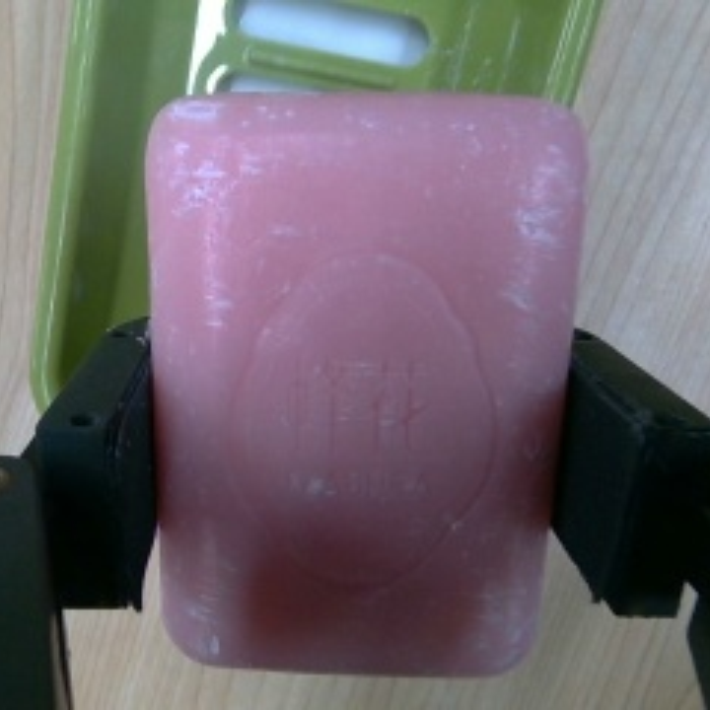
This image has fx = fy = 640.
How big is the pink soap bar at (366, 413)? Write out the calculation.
Real size: about 7.1 cm
Edge pixels: (366, 96), (366, 673)
Size in the image = 673 - 96 = 577 px
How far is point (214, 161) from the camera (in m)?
0.07
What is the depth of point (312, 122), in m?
0.07
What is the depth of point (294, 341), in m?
0.07
